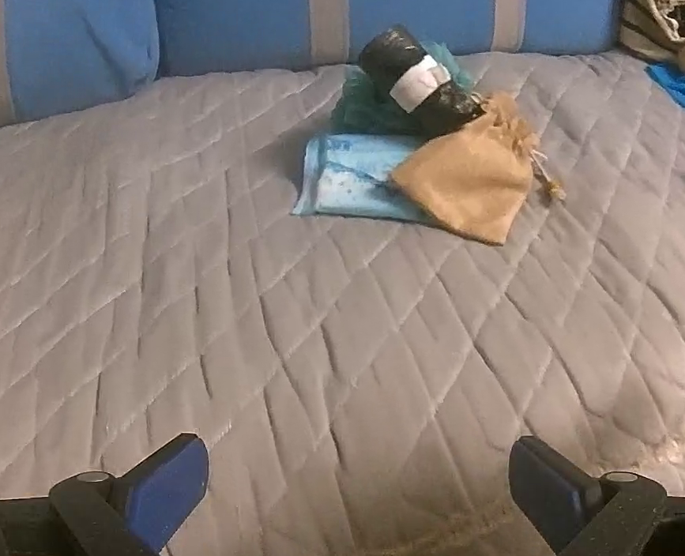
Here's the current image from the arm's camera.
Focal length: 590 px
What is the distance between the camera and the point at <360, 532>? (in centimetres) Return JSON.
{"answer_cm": 24.4}
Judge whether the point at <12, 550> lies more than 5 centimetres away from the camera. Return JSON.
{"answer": true}
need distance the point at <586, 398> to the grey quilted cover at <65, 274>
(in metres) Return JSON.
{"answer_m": 0.334}
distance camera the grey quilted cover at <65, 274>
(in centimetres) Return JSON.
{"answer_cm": 36.8}
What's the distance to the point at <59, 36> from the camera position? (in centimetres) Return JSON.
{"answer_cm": 52.5}
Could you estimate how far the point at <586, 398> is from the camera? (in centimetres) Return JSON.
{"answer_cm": 29.0}
